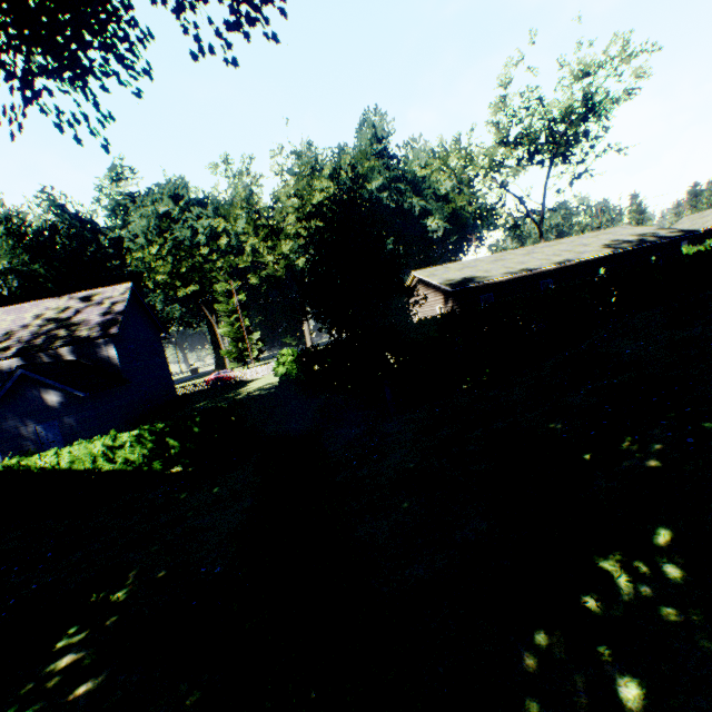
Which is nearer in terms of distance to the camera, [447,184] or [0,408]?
[0,408]

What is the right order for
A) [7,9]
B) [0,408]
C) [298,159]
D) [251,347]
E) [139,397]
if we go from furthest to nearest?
[298,159] > [251,347] > [139,397] > [0,408] > [7,9]

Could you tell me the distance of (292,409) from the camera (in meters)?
10.5

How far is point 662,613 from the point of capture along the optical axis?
12.2ft

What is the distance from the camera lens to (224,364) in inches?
2945

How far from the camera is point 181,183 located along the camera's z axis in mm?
61469

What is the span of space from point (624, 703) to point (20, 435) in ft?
91.3

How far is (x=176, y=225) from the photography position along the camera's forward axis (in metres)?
62.4

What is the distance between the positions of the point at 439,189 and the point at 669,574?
74.4 metres

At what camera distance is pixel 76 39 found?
7539 millimetres

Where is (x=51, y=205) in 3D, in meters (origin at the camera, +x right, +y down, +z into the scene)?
(-48.53, -24.04, 56.78)

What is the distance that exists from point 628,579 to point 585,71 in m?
42.4

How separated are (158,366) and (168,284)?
105ft

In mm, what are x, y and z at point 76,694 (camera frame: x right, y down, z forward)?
(-3607, 4368, 4590)

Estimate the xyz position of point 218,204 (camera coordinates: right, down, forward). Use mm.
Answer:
(-23820, -26327, 61719)

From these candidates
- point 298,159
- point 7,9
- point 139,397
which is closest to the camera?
point 7,9

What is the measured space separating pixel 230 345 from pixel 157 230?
2365 centimetres

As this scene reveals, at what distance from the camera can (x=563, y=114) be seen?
118 feet

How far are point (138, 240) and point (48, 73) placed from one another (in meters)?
63.6

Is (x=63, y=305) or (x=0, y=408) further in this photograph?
(x=63, y=305)

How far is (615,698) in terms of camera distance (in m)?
3.17

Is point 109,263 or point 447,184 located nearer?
point 109,263

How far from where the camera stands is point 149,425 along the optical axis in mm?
13828
